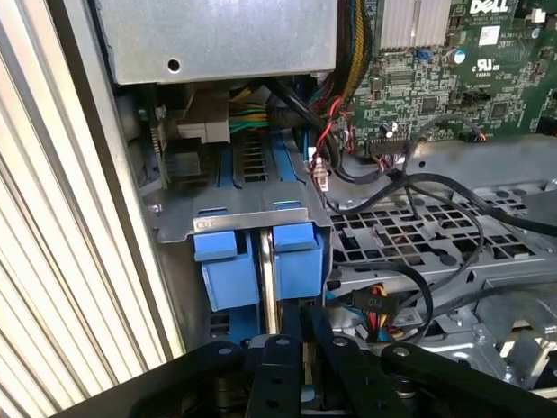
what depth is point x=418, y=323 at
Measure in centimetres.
approximately 24.6 centimetres
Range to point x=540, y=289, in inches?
approximately 8.4 inches
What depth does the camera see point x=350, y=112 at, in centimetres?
approximately 26.2 centimetres
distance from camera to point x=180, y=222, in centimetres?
approximately 14.9 centimetres
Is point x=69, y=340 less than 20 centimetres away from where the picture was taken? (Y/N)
N
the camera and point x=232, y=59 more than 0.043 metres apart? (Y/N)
Y
